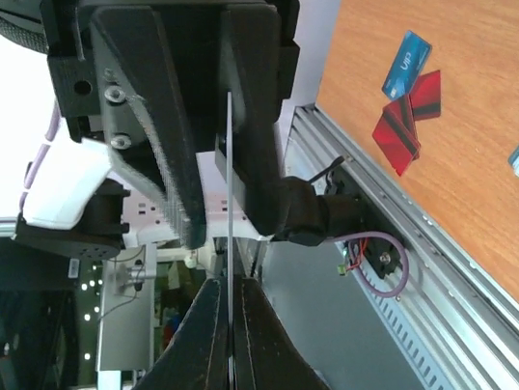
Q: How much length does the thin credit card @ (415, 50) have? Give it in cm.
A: 8.4 cm.
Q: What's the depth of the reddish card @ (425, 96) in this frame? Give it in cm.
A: 44.1 cm.
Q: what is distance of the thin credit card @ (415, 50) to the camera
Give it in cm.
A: 45.8 cm.
